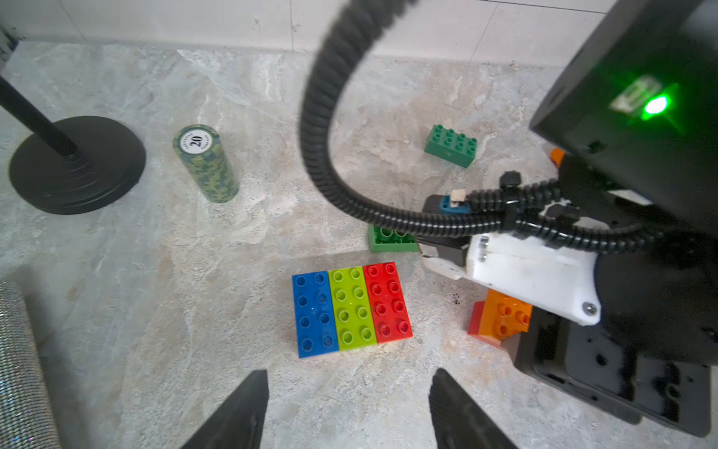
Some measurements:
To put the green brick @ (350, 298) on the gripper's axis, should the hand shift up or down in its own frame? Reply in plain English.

For pointing at the green brick @ (350, 298), the required vertical shift in the tool frame is down.

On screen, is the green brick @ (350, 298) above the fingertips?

Yes.

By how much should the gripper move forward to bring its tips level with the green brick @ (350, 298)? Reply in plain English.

The gripper's remaining advance to be level with the green brick @ (350, 298) is 10.4 cm.

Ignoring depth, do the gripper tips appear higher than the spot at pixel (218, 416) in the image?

Yes.

